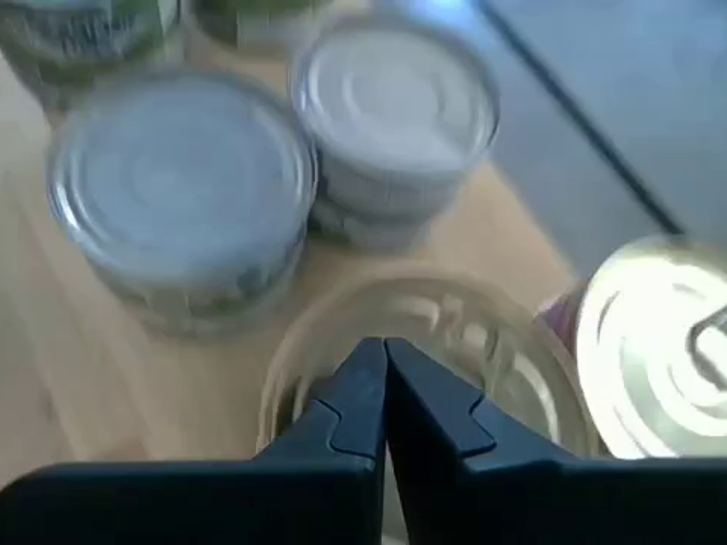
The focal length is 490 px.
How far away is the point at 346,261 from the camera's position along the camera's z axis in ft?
0.753

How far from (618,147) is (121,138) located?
76.13 inches

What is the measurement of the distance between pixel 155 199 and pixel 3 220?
0.901ft

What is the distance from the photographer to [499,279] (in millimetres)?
243

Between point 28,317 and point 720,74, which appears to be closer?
point 28,317

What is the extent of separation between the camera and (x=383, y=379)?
0.084 metres

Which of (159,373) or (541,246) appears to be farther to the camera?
(159,373)

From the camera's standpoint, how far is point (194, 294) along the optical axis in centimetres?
15.8

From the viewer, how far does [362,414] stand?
0.231 ft

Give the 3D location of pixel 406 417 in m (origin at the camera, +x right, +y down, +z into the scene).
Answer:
(0.007, 0.024, 0.084)

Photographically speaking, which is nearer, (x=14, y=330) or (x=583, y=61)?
(x=14, y=330)

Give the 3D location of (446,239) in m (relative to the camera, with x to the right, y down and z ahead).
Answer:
(0.040, -0.016, 0.245)

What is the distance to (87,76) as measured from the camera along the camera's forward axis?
0.207 m

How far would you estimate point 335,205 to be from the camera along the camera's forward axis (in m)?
0.199

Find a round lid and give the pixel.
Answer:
(417, 324)

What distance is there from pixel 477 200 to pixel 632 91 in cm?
203.1

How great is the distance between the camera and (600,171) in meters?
1.709

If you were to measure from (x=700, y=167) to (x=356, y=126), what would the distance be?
6.830 ft
